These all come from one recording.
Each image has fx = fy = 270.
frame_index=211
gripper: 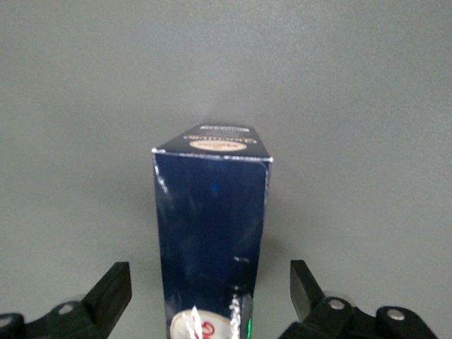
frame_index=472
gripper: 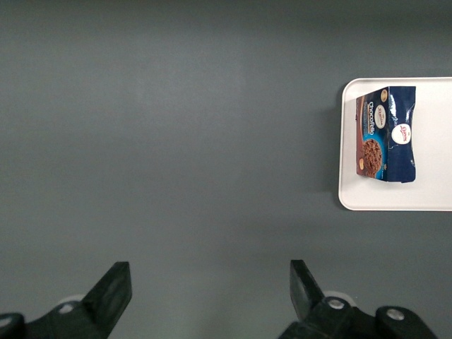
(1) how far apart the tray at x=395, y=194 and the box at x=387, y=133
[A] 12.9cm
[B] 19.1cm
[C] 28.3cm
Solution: [B] 19.1cm
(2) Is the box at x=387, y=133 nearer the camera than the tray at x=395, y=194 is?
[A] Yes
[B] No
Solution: [A] Yes
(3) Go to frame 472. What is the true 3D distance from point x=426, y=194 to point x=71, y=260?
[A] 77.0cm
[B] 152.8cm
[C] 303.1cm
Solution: [A] 77.0cm
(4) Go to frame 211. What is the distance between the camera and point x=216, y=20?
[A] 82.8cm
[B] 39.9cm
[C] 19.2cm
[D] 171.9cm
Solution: [C] 19.2cm
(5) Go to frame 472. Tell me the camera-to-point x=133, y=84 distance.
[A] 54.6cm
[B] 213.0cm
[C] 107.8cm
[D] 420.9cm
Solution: [A] 54.6cm
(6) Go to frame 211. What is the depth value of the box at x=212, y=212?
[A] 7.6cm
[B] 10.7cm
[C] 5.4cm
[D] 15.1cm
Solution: [B] 10.7cm
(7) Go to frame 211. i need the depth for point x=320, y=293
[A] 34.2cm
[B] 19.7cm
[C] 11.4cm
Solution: [C] 11.4cm
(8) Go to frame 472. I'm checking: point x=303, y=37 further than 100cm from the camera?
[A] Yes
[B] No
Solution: [B] No
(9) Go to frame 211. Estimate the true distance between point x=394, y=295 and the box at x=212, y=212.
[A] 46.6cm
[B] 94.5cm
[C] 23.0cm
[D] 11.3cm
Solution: [C] 23.0cm
